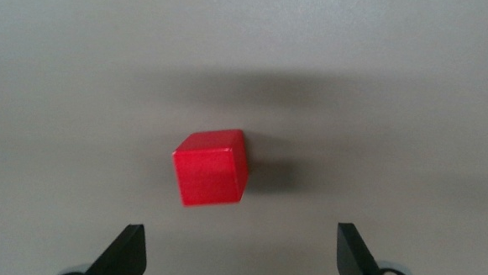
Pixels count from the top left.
Is there a red block in this image? Write 1 for yes and 0 for no.
Answer: 1
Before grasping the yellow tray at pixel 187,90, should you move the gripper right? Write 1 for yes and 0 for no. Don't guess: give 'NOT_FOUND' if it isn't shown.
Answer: NOT_FOUND
